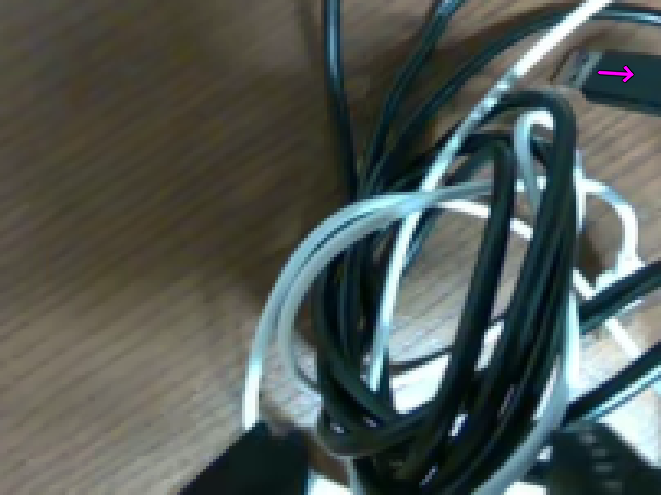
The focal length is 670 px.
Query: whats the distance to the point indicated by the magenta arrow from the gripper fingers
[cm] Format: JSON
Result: {"estimate_cm": 12.4}
